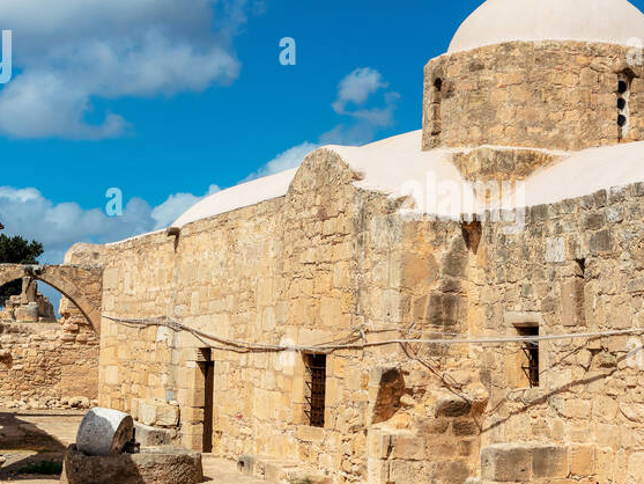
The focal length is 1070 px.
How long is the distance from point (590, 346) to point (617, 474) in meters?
1.07

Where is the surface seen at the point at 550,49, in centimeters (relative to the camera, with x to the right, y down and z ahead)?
(247, -208, 1132)

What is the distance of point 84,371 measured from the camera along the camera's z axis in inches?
877

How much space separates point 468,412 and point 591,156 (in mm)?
2842

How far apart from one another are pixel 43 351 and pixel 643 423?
635 inches

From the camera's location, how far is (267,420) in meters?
13.4

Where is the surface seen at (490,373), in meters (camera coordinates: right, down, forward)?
(1.62, 1.27, 10.14)

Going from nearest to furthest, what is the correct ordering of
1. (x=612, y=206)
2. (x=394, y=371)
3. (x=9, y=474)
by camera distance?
(x=612, y=206)
(x=394, y=371)
(x=9, y=474)

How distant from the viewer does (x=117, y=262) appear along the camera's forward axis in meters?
19.9

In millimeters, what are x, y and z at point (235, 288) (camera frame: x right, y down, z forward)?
(-1164, 643, 14869)

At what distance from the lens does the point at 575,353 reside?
29.0ft

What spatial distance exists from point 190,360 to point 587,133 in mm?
7400

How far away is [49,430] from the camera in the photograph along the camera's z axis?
18.4 m

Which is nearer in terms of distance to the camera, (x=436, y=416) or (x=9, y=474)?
(x=436, y=416)

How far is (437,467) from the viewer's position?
9.90 meters

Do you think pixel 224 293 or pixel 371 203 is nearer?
pixel 371 203

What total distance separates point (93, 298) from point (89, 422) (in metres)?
8.66

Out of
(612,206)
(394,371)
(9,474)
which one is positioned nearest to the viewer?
(612,206)

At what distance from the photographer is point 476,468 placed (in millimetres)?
10090

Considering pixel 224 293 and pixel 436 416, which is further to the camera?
pixel 224 293

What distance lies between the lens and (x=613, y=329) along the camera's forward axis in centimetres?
839

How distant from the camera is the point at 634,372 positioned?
807cm

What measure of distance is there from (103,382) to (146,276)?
9.85ft
